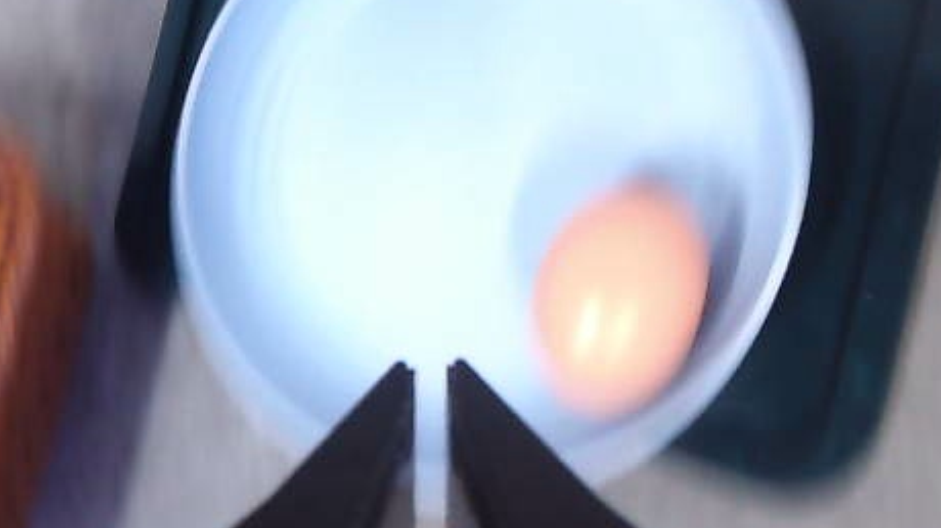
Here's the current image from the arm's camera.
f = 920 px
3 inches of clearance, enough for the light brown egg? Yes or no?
yes
